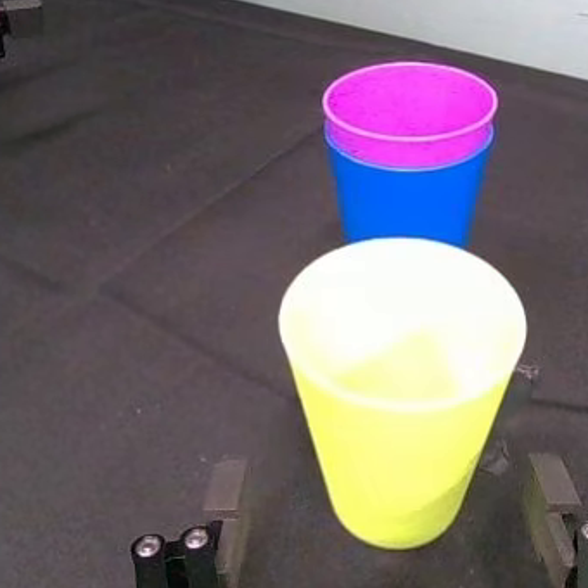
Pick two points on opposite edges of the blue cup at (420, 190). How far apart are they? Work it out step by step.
True size ≈ 5.4 cm
Endpoints: (336, 191), (480, 190)
Size in pixels = √((480 - 336)² + (191 - 190)²) = 144 px
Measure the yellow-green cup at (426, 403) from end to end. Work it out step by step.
True size ≈ 8.5 cm
Endpoints: (377, 239), (458, 509)
Size in pixels = √((458 - 377)² + (509 - 239)²) = 282 px
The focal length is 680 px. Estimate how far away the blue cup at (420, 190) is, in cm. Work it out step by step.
Distance from the camera = focal length · true size / size in pixels = 680 · 5.4 / 144 = 25.5 cm
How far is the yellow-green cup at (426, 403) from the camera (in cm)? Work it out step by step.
Distance from the camera = focal length · true size / size in pixels = 680 · 8.5 / 282 = 20.5 cm
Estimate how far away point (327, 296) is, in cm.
19.7
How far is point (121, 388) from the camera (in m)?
0.268
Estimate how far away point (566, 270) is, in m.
0.316
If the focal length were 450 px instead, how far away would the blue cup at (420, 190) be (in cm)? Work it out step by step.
Distance from the camera = focal length · true size / size in pixels = 450 · 5.4 / 144 = 16.9 cm
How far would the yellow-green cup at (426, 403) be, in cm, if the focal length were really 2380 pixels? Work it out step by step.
Distance from the camera = focal length · true size / size in pixels = 2380 · 8.5 / 282 = 71.7 cm
